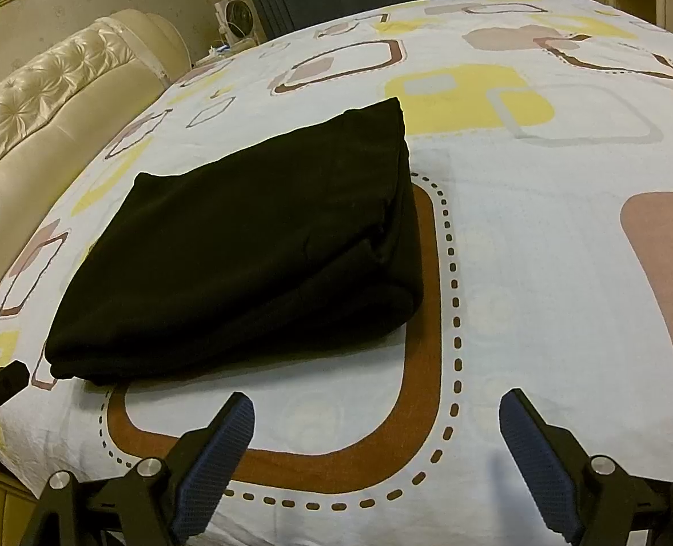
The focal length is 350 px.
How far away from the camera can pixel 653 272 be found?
0.459 ft

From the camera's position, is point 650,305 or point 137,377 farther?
point 137,377

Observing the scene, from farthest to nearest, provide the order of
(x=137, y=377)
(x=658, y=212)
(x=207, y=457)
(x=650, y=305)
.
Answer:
(x=137, y=377) > (x=658, y=212) > (x=650, y=305) > (x=207, y=457)

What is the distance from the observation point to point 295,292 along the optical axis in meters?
0.164

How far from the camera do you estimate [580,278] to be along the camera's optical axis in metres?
0.159

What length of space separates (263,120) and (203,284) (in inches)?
14.85

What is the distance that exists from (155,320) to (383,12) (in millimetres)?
1334

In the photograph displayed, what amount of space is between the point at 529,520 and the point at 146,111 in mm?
1586

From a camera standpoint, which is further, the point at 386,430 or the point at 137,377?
the point at 137,377

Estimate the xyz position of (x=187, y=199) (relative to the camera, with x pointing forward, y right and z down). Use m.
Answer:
(0.260, -0.120, -0.060)

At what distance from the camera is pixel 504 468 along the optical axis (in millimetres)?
116

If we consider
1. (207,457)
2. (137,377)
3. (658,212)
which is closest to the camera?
(207,457)

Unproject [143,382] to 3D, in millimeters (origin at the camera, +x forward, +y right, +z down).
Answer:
(216, -141, 75)

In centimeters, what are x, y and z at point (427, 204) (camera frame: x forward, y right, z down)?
(23.7, 6.3, -4.9)

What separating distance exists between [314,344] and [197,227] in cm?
12.0

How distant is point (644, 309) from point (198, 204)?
0.299 meters

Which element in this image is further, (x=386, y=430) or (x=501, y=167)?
(x=501, y=167)

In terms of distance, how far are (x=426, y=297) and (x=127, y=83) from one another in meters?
1.627

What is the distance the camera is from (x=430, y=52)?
497mm

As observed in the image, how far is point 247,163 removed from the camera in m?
0.256

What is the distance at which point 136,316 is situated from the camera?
0.189 metres

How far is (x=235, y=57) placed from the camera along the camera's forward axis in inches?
51.88

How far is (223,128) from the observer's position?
21.09 inches
